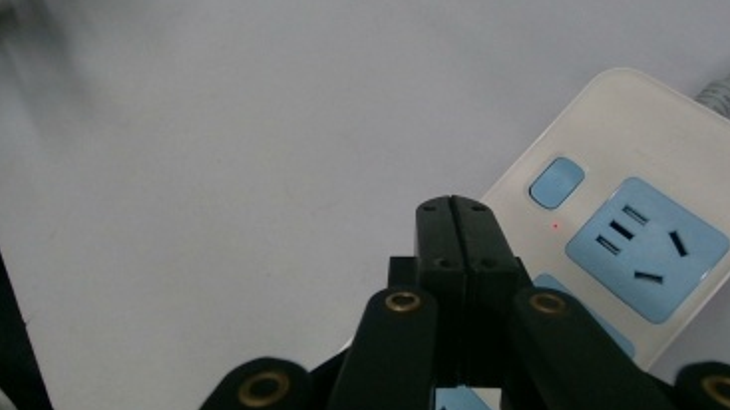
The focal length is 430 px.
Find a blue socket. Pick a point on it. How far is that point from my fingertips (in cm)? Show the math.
Where the fingertips would meet: pixel (439, 232), depth ≈ 11.2 cm
Blue socket: pixel (647, 245), depth ≈ 12.8 cm
Forward = object depth - fingertip depth = 12.8 - 11.2 = 1.6 cm
Right of the fingertips ≈ 6.3 cm
Down from the fingertips ≈ 0.5 cm
Straight-line distance = √(forward² + right² + down²) = √(1.6² + 6.3² + 0.5²) = 6.5 cm
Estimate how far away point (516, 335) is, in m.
0.068
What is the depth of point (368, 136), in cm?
20.1
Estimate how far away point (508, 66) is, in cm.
19.1
